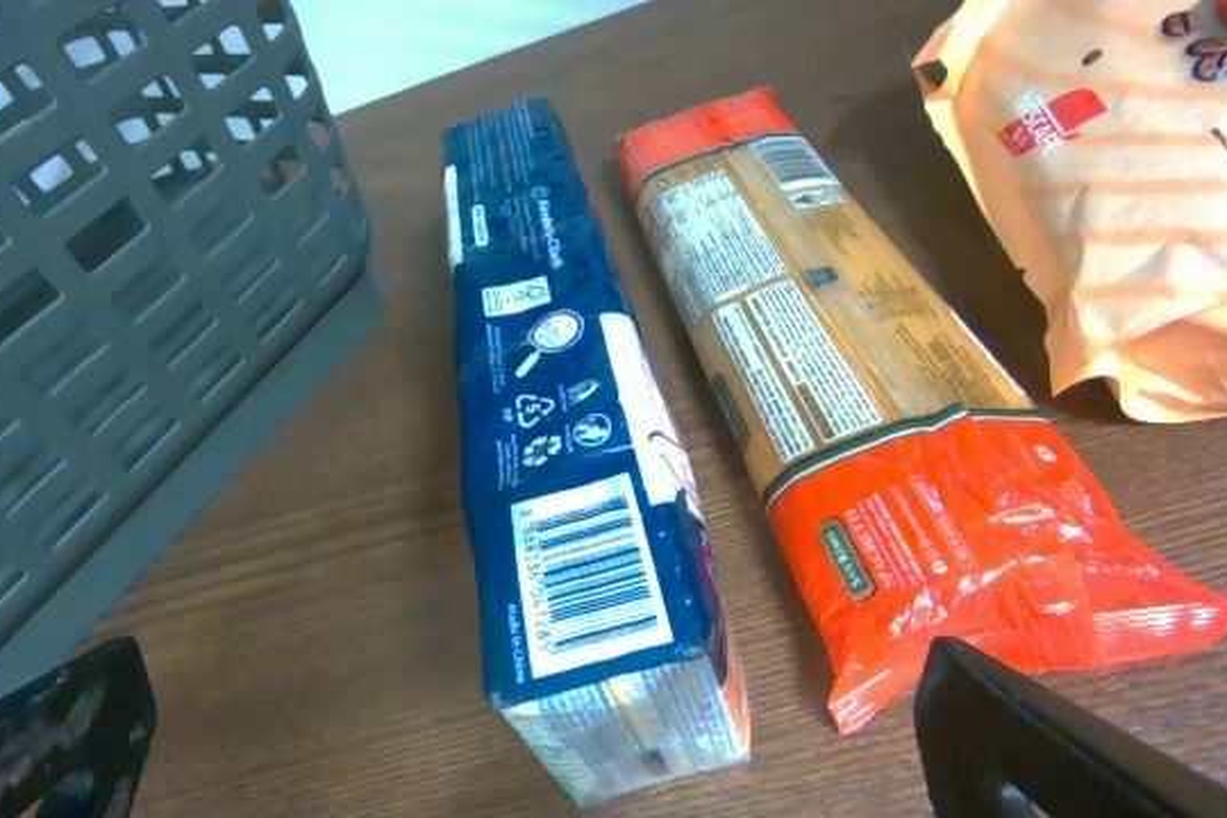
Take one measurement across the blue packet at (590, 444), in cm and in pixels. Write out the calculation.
True size: about 5.8 cm
Endpoints: (461, 476), (673, 425)
Size in pixels = sqrt((673 - 461)^2 + (476 - 425)^2) = 218 px
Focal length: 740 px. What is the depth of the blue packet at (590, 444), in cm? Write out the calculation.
Depth = focal length * true size / size in pixels = 740 * 5.8 / 218 = 19.7 cm
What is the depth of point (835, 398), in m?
0.23
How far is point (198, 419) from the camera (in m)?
0.30
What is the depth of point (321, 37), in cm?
53.5
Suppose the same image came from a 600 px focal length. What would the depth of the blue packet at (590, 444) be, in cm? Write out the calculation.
Depth = focal length * true size / size in pixels = 600 * 5.8 / 218 = 16.0 cm
